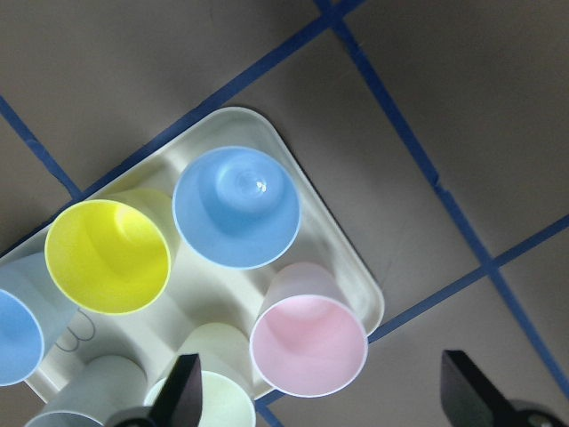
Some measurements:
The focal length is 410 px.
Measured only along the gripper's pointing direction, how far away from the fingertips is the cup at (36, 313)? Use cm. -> 9.1 centimetres
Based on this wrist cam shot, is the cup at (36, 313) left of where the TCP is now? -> yes
